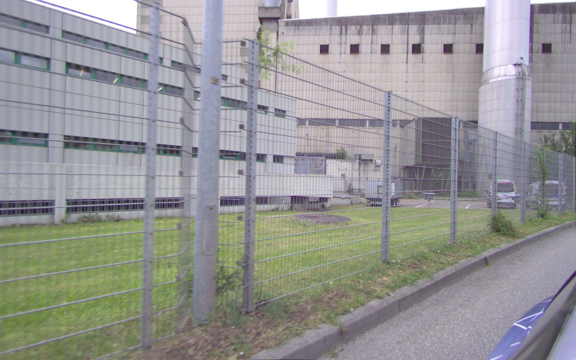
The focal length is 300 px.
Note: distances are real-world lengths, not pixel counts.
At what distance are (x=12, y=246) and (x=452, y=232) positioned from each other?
11.7 m

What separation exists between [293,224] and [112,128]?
14.3 metres

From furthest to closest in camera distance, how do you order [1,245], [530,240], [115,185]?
1. [115,185]
2. [1,245]
3. [530,240]

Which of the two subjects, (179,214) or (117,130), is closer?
(179,214)

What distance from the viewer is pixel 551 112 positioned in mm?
46577

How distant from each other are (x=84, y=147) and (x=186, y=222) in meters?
11.6

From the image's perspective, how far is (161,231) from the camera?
10127 mm

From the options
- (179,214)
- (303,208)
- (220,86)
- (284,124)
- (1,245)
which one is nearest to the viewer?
(220,86)

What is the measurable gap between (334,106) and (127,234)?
8.78 metres

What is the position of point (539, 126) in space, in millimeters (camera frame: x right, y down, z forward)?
(40170, -7642, 46908)

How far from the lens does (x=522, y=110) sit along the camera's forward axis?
39.0m

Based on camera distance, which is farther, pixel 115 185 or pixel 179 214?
pixel 179 214

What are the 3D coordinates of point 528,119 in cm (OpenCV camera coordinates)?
(3207, -719, 3908)

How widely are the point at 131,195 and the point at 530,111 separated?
47.9 meters

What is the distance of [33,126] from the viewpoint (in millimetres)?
15957

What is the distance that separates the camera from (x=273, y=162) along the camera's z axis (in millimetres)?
26875

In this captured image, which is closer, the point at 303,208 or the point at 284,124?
the point at 303,208

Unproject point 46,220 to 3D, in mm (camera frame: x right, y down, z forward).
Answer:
(-10184, 1789, 12760)

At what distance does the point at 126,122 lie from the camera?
18825 mm

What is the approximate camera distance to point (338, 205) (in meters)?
25.9

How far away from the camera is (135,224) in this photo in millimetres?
12793

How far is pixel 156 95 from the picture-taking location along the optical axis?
7.17 ft

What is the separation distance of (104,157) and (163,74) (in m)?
18.9
